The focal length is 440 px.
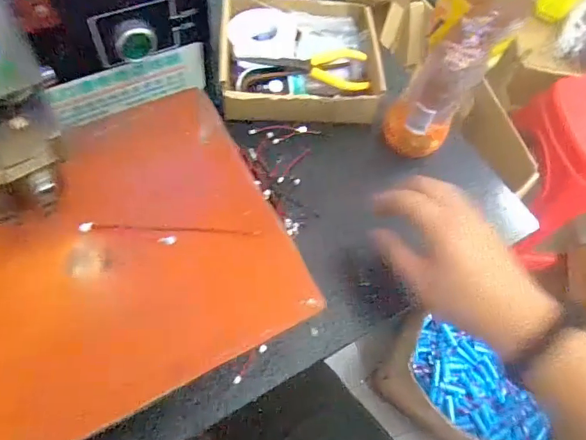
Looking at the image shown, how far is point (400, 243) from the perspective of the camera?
340 mm

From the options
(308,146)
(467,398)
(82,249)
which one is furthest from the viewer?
(467,398)

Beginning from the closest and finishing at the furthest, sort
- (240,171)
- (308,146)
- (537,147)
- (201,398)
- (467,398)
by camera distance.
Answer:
(240,171) < (201,398) < (308,146) < (467,398) < (537,147)

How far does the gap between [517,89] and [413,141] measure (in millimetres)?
667

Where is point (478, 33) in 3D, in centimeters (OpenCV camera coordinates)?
(14.0, -14.1, 33.6)

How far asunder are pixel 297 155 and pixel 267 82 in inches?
3.29

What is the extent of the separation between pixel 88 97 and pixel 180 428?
273mm

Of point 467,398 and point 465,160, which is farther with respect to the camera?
point 465,160

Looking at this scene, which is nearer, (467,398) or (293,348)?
(293,348)

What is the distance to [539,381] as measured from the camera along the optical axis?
300 mm

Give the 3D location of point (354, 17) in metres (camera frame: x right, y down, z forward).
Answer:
(0.068, -0.228, 0.499)

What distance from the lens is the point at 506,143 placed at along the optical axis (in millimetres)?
873

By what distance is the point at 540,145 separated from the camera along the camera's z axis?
3.027 ft

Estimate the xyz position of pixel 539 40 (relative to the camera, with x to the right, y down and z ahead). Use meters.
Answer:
(0.606, -0.441, 1.096)

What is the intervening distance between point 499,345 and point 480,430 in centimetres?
63.0

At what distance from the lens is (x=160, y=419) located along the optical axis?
0.335 meters

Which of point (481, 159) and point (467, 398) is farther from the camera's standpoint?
point (481, 159)

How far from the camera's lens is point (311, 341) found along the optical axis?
1.238 feet

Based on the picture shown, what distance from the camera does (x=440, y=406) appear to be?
0.823 m

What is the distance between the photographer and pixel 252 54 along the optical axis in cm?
47.7

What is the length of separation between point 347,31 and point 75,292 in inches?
15.33

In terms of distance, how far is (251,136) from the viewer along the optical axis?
465 mm

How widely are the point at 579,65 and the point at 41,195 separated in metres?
1.189
